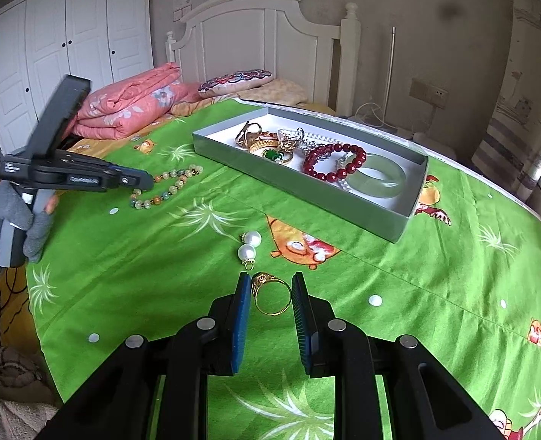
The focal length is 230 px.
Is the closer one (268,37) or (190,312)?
(190,312)

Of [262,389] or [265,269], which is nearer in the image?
[262,389]

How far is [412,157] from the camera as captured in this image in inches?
10.99

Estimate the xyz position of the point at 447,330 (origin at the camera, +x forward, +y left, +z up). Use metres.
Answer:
(0.121, -0.130, -0.081)

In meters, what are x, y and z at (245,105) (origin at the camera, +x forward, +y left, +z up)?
(0.524, 0.062, 0.282)

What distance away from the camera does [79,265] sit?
0.552 feet

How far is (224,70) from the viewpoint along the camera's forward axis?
1.283 metres

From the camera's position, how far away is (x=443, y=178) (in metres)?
0.284

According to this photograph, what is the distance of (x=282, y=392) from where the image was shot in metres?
0.106

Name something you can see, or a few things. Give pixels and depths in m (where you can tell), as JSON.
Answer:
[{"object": "pale jade bangle", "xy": [385, 183]}, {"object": "grey tray", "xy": [306, 185], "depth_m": 0.220}, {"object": "gold ring", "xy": [270, 299]}, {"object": "pink quilt", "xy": [128, 105], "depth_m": 0.861}, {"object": "green cloth", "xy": [439, 276], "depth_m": 0.157}, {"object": "red bead bracelet", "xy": [335, 162]}]

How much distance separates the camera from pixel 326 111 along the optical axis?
3.170ft

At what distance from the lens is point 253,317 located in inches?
5.63

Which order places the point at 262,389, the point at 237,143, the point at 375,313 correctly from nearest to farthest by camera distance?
1. the point at 262,389
2. the point at 375,313
3. the point at 237,143

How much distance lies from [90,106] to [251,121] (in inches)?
44.01

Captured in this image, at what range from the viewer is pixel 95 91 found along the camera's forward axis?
93.7 centimetres

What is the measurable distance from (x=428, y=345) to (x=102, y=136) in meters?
1.351

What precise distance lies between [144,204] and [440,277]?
11.90 inches

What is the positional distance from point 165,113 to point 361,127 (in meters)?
1.099
